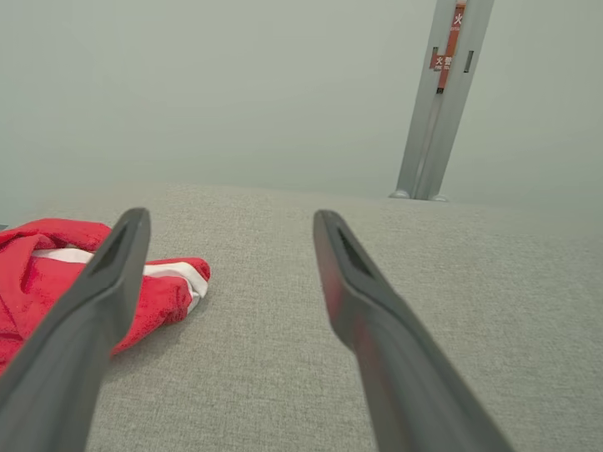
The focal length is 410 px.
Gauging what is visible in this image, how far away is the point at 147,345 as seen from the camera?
26.4 centimetres

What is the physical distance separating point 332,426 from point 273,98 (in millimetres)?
599

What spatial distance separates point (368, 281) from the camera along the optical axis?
3.44 inches

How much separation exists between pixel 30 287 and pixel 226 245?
17.4 cm

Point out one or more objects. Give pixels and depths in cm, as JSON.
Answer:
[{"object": "table", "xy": [264, 393], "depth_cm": 24.9}]

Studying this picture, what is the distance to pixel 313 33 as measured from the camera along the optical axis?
0.674 m

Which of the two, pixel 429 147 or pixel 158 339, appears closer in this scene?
pixel 158 339

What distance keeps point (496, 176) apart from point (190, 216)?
60.7cm

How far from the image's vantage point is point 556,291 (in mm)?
366

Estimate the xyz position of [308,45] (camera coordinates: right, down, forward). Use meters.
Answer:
(0.011, -0.305, 0.683)

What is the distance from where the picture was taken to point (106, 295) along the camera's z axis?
0.237 ft

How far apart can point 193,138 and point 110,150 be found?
0.593 ft

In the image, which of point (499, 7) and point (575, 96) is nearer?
point (499, 7)

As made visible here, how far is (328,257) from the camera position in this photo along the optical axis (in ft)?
0.320

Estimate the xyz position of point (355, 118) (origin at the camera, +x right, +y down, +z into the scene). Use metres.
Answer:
(0.094, -0.193, 0.751)

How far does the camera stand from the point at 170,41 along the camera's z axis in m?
0.669

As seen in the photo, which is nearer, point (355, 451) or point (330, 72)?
point (355, 451)

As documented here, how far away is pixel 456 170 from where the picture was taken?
2.622 ft
